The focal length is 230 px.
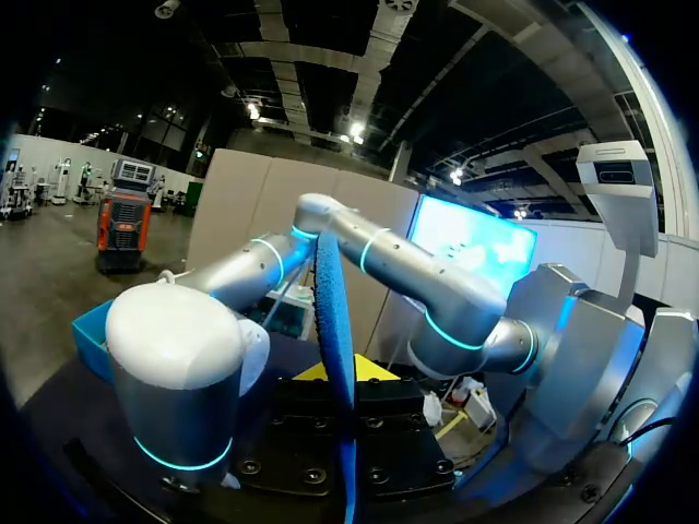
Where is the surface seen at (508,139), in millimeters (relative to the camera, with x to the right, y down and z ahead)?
(3715, -2973, 3761)

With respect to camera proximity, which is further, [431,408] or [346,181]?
[346,181]

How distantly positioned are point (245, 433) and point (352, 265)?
1821 mm

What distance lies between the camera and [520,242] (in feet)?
4.754

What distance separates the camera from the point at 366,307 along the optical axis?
224.4 cm

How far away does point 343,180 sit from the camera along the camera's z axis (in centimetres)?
213.4

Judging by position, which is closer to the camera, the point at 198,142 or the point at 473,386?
the point at 473,386

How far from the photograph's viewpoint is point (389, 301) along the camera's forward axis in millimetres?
2240

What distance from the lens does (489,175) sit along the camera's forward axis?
18.548 feet

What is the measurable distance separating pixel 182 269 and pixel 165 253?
783 millimetres

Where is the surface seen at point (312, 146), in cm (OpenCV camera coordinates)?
(-117.9, -407.7, 698.7)

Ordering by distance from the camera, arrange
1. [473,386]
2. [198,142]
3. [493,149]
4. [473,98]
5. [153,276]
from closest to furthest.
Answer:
1. [473,386]
2. [153,276]
3. [473,98]
4. [493,149]
5. [198,142]

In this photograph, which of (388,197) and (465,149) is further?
(465,149)

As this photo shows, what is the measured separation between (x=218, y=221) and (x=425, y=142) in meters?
5.932

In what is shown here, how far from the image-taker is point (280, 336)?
104.1 cm

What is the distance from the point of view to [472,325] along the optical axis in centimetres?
31.2

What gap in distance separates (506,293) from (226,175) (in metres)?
3.016

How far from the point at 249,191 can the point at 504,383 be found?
2.588 meters

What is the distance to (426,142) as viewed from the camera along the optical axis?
569.4 centimetres

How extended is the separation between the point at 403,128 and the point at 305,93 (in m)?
2.877

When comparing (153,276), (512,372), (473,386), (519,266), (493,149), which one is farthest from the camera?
(493,149)

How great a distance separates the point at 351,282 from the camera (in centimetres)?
220.4

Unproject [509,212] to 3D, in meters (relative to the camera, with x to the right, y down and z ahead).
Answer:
(5.753, -1.967, 6.591)
